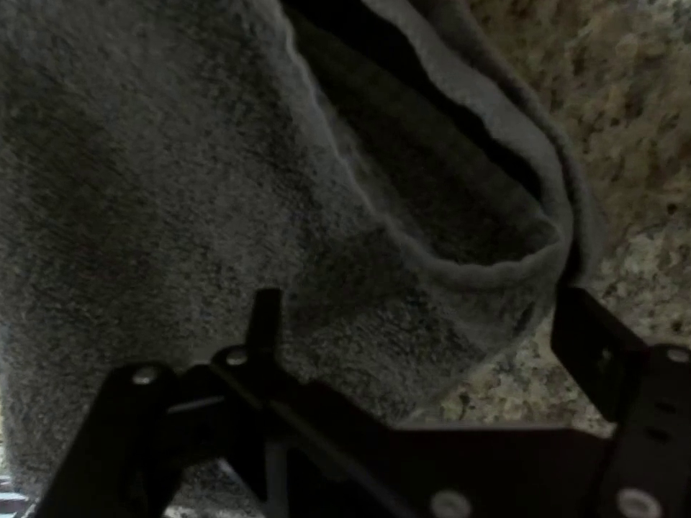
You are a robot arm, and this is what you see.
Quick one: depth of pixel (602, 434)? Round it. About 23 cm
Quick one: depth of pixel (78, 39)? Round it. About 14 cm
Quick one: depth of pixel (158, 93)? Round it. About 14 cm
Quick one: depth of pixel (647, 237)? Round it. About 20 cm
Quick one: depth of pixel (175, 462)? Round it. About 11 cm
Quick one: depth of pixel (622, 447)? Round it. About 8 cm
